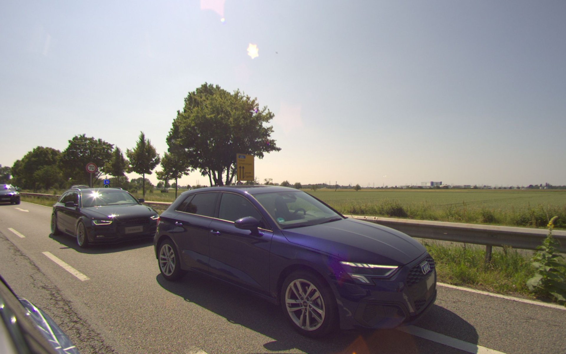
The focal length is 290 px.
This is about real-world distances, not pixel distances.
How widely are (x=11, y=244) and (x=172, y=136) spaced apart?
24025mm

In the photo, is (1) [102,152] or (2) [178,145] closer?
(2) [178,145]

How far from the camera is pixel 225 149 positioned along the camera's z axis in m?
28.5

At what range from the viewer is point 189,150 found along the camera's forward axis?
32.7 m

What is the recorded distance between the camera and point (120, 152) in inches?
2173

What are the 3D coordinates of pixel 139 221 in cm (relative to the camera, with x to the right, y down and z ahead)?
(-345, 109, 729)

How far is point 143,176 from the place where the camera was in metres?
48.0

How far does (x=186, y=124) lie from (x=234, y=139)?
186 inches

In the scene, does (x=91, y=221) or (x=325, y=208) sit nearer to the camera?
(x=325, y=208)

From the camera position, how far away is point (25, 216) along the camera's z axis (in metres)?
15.1

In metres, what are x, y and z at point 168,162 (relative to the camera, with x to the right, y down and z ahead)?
(-15.30, -1.83, 40.73)

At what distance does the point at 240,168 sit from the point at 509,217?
18012 millimetres

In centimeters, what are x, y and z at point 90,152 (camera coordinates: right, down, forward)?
(-3672, -443, 5725)

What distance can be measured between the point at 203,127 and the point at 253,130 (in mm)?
4851

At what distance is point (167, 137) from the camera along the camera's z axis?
30781mm

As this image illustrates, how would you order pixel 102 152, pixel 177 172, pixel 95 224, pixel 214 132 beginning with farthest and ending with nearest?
pixel 102 152
pixel 177 172
pixel 214 132
pixel 95 224

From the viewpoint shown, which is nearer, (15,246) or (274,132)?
(15,246)

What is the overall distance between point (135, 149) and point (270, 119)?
27.6 meters

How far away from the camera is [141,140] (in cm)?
4806

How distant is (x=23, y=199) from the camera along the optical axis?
29190 mm

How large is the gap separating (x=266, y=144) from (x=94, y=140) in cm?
4853

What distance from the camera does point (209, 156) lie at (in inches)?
1138

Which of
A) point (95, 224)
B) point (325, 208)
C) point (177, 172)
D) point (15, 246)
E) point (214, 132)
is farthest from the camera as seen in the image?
point (177, 172)
